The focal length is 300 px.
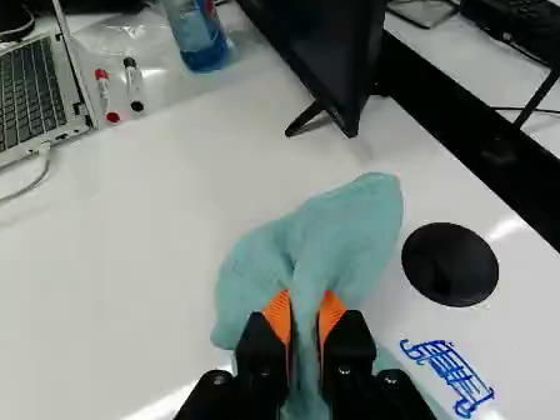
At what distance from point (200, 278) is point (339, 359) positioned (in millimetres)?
208

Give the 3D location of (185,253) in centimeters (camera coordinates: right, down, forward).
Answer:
(-9.7, 4.6, 31.5)

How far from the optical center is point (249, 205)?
1.118 feet

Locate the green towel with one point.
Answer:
[331, 234]

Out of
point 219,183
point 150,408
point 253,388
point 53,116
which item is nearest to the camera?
point 253,388

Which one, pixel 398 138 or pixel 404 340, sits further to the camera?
pixel 398 138

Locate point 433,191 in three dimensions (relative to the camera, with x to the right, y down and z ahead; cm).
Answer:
(16.7, -1.9, 32.1)

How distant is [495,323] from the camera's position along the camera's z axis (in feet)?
0.77

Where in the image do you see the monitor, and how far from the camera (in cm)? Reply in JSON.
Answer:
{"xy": [310, 14], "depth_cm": 30.1}

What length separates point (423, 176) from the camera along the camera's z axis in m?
0.33

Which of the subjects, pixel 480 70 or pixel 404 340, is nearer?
pixel 404 340

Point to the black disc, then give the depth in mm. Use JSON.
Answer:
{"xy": [450, 264], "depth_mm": 269}

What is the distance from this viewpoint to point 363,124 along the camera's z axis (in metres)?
0.39

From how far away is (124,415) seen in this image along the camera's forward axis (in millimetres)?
231

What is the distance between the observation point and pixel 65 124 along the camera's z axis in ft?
1.45

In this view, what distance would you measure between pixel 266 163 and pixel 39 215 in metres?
0.27

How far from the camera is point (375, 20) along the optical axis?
244mm

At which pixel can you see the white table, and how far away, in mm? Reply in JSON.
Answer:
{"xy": [115, 279], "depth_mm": 307}

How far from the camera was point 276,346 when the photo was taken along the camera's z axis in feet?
0.39

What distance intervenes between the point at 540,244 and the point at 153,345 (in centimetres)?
37.7

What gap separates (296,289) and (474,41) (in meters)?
0.50
